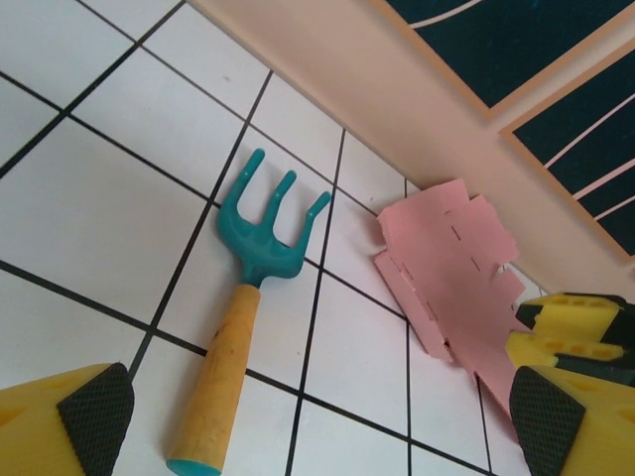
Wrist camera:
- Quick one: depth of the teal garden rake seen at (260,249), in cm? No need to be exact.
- 27 centimetres.
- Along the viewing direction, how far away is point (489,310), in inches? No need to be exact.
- 18 inches.
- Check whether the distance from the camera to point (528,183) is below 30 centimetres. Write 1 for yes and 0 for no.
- 0
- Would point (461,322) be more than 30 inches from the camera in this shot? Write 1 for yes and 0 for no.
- 0
